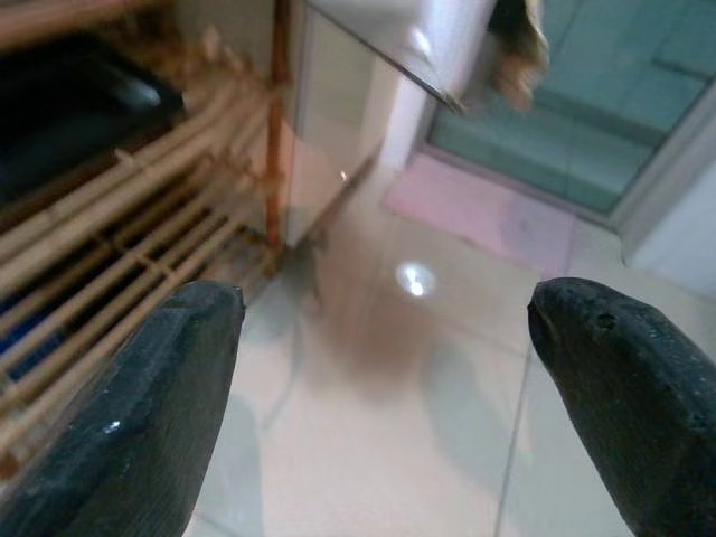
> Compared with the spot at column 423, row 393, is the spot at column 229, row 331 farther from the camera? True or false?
False.
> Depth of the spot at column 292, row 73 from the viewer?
The depth is 27 inches.
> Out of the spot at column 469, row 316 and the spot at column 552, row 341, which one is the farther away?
The farther one is the spot at column 469, row 316.
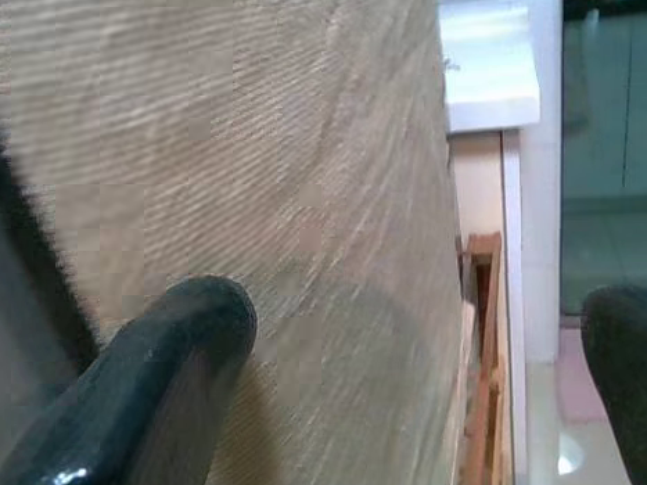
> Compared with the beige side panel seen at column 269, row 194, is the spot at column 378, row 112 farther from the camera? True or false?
True.
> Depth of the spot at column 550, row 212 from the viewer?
The depth is 41 inches.
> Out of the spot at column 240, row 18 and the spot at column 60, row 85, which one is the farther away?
The farther one is the spot at column 240, row 18.
